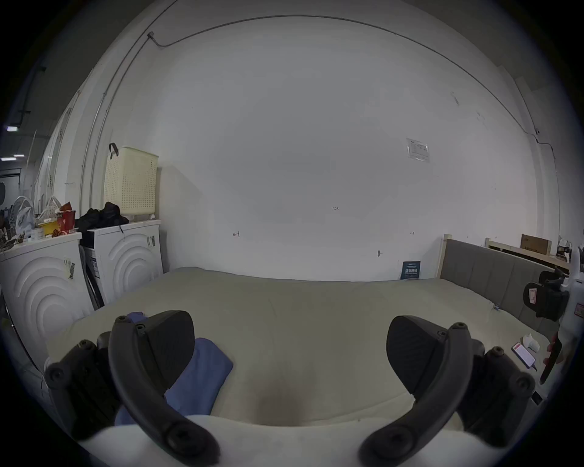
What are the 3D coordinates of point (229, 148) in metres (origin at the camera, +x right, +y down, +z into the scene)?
(-0.430, -0.586, 1.036)

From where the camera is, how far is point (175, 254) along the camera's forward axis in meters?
1.158

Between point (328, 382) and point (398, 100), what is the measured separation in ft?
5.718

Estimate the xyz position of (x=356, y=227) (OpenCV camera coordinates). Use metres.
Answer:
(0.422, -0.042, 1.081)

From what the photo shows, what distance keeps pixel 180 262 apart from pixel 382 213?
1533 millimetres

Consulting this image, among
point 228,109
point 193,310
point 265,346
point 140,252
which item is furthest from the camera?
point 228,109

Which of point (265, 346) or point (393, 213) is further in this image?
point (393, 213)

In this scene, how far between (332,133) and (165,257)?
1.580 metres

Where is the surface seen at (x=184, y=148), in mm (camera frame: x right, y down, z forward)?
(-822, -653, 1042)

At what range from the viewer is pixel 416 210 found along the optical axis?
1.048 metres

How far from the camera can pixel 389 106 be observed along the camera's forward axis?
3.090 ft

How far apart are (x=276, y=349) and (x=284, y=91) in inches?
57.84

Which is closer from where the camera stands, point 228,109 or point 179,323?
point 179,323

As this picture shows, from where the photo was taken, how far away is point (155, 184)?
1017 mm

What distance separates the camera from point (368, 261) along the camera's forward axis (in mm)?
1106

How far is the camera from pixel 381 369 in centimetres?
35.3

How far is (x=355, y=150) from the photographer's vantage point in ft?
3.320

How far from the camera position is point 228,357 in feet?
1.306

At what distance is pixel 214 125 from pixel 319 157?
797 mm

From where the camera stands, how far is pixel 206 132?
1.020 m

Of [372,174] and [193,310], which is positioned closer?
[193,310]

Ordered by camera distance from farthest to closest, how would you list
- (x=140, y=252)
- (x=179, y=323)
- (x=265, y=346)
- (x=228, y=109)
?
(x=228, y=109), (x=140, y=252), (x=265, y=346), (x=179, y=323)

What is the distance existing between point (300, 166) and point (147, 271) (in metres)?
1.250
